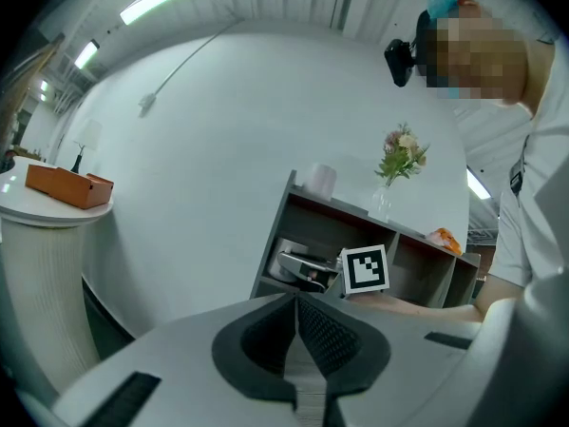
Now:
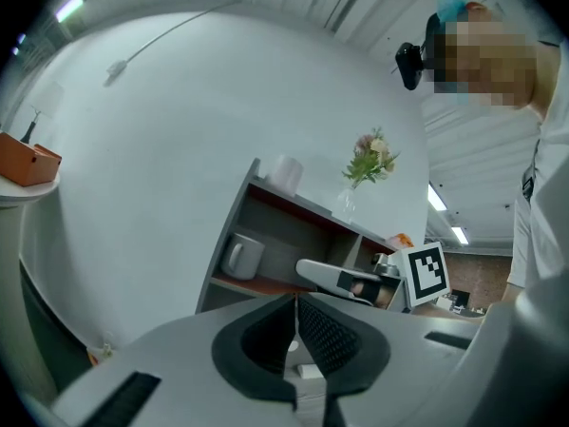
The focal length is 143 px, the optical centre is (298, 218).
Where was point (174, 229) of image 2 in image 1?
[225, 237]
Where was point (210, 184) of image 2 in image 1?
[253, 196]
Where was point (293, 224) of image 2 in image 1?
[332, 226]
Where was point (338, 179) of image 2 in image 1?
[372, 178]
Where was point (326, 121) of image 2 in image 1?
[352, 122]
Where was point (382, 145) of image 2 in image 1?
[410, 141]
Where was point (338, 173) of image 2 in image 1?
[371, 172]
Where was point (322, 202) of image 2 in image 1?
[358, 202]
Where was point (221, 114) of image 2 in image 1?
[254, 132]
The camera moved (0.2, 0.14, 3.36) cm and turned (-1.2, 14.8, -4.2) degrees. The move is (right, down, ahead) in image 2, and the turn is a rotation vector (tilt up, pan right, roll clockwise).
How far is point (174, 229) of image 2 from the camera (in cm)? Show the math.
Match in image 1: (225, 237)
Lens distortion: too large to triangulate
Depth by eye ≈ 34.5 cm
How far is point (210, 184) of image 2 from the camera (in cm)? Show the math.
Match in image 1: (253, 196)
Lens distortion: too large to triangulate
Depth by eye ≈ 38.7 cm
